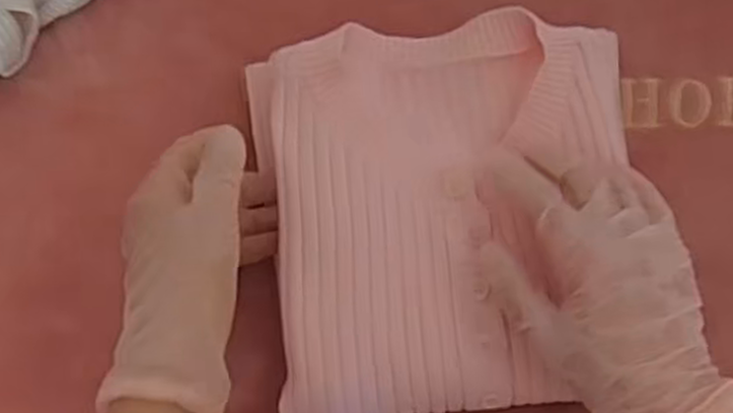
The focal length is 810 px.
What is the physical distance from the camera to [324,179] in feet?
1.469

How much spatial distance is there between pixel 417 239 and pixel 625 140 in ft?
0.481

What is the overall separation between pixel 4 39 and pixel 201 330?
0.749 ft

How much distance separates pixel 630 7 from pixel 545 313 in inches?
9.04

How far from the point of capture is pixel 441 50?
473 millimetres

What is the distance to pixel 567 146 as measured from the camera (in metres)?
0.463

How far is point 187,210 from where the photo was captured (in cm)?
40.7

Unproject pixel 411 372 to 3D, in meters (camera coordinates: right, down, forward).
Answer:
(0.025, 0.089, 0.433)

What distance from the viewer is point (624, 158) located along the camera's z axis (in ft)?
1.549

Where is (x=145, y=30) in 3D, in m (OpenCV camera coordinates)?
(-0.135, -0.109, 0.525)

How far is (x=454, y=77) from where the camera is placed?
476 millimetres

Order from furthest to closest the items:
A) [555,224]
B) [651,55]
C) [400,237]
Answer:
1. [651,55]
2. [400,237]
3. [555,224]

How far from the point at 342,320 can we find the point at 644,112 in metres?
0.231

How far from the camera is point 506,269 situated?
0.408 m

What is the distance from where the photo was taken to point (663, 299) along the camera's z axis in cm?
37.7

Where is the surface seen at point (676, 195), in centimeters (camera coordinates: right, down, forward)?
(18.8, -0.7, 47.7)

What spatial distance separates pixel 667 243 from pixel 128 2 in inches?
14.07

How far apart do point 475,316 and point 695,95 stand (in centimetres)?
20.3

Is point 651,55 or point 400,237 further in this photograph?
point 651,55

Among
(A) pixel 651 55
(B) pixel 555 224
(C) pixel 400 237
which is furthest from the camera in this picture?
(A) pixel 651 55

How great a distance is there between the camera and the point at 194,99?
0.519 metres

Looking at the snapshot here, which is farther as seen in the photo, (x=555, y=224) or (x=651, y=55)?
(x=651, y=55)
